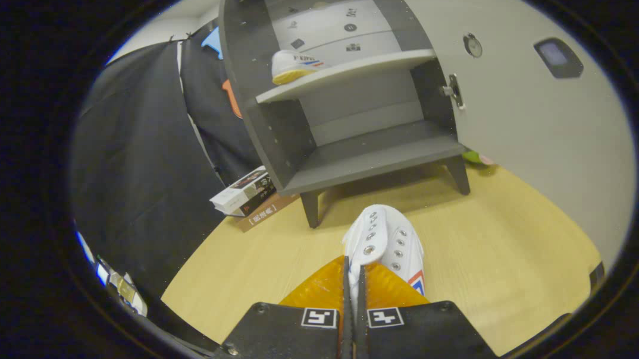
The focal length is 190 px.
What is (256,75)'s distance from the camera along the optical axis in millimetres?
332

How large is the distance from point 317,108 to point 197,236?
35.68 inches

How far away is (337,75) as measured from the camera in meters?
0.311

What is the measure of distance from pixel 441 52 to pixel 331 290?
0.375 meters

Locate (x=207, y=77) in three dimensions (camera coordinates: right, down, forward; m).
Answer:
(-0.629, -0.606, 0.733)

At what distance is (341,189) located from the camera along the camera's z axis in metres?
0.587

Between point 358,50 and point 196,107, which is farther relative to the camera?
point 196,107

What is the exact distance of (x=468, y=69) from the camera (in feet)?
0.491

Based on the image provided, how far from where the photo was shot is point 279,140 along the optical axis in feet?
1.272

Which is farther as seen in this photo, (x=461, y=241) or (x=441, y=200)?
(x=441, y=200)

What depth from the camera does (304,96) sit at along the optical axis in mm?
522

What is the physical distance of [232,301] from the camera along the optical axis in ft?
0.926

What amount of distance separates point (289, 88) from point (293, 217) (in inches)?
14.93

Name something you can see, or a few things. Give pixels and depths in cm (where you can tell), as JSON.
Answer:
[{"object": "open shoe cabinet", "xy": [344, 83]}, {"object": "wooden floor", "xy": [498, 250], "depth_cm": 17.9}, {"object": "white lace-up sneaker", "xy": [387, 244]}]

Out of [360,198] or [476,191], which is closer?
[476,191]

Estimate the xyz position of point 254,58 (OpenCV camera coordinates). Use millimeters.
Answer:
(-161, -309, 328)

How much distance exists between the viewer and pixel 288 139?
0.425 meters

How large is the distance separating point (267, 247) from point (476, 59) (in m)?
0.571
